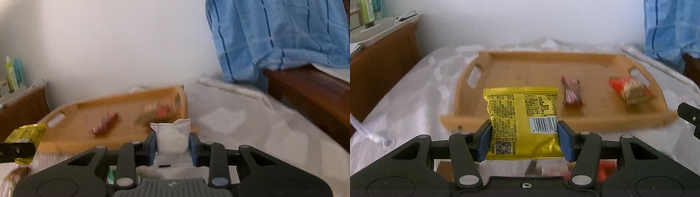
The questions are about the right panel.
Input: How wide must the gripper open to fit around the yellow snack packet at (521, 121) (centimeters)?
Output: About 5.1 cm.
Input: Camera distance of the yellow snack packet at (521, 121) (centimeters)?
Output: About 14.6 cm.
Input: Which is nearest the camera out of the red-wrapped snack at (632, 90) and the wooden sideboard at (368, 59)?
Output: The red-wrapped snack.
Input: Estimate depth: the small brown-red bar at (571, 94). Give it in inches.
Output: About 12.0 in.
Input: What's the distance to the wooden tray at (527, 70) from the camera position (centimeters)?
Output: About 41.9 cm.
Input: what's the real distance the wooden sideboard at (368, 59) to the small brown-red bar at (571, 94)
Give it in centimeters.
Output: About 46.6 cm.
